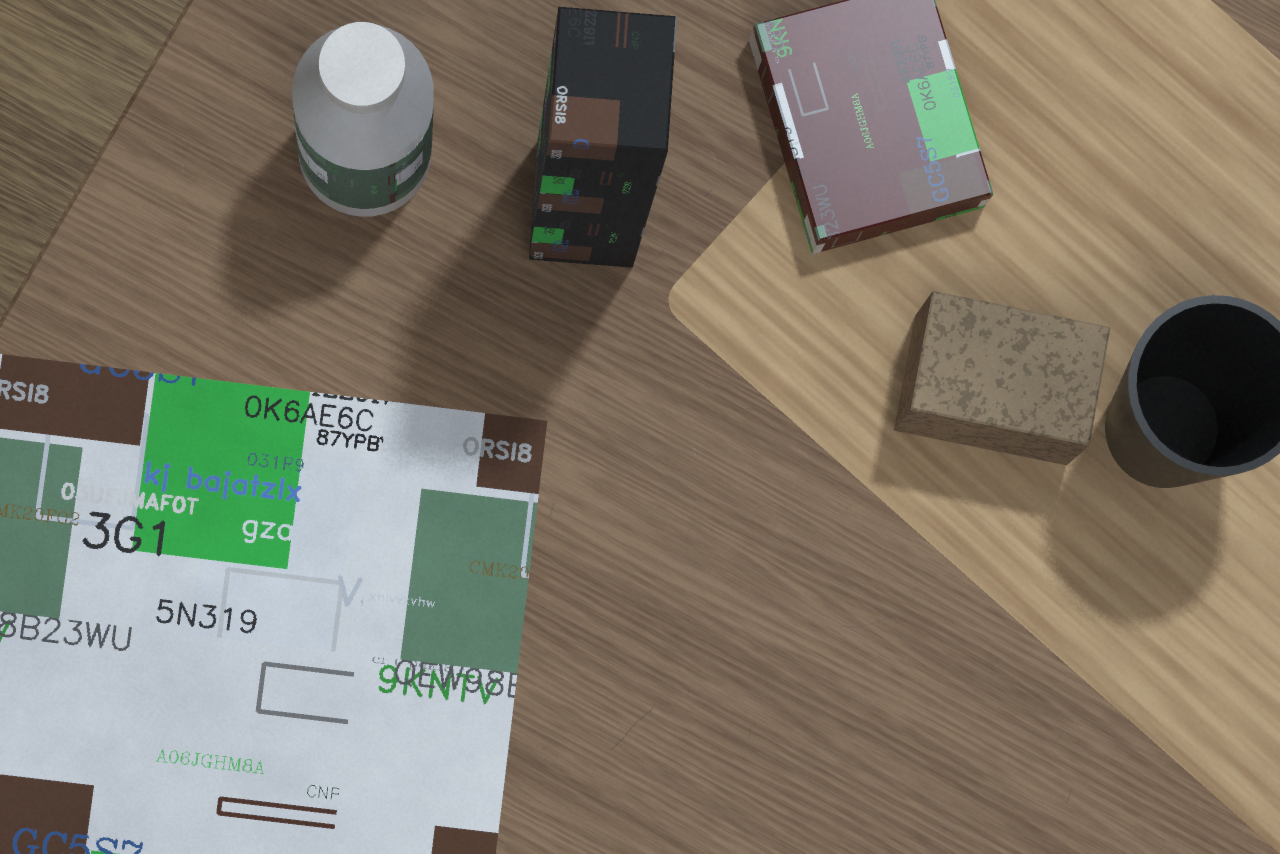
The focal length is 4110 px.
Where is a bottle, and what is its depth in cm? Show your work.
Pixel: (363, 118)
Edge pixels: (294, 119), (432, 119)
Apparent size = 432 - 294 = 138 px
Actual size ≈ 4.9 cm
Depth = focal length · actual size / apparent size = 4110 · 4.9 / 138 = 145.9 cm
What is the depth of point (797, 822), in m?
1.547
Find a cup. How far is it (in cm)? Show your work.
Pixel: (1199, 394)
Edge pixels: (1192, 299), (1192, 483)
Apparent size = 483 - 299 = 184 px
Actual size ≈ 6.7 cm
Depth = focal length · actual size / apparent size = 4110 · 6.7 / 184 = 149.7 cm
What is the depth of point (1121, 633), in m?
1.564
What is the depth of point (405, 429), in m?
1.560
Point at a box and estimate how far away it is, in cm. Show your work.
Pixel: (1002, 378)
Edge pixels: (907, 359), (1097, 397)
Apparent size = √((1097 - 907)² + (397 - 359)²) = 194 px
Actual size ≈ 7.3 cm
Depth = focal length · actual size / apparent size = 4110 · 7.3 / 194 = 154.7 cm
